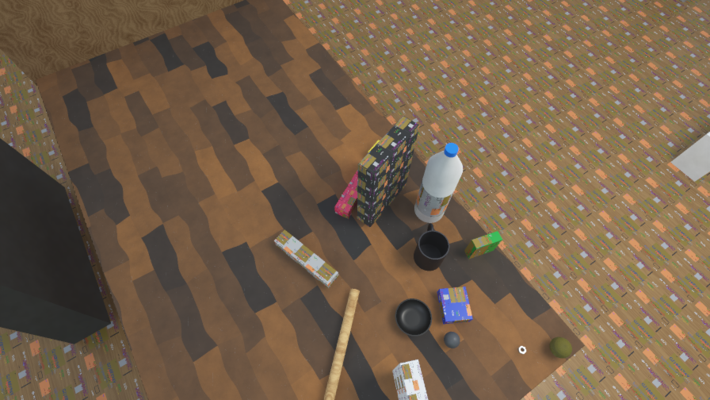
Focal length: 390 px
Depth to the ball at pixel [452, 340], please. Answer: 37.4 in
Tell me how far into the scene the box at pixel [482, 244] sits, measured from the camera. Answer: 40.2 in
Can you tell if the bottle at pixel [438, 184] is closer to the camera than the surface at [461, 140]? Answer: yes
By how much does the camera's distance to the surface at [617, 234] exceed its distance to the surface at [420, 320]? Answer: 33.1 in
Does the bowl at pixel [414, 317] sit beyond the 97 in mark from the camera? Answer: no
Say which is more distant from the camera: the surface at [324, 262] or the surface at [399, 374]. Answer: the surface at [324, 262]
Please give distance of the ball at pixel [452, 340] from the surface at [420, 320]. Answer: 3.7 in
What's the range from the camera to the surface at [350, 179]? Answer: 47.7 in
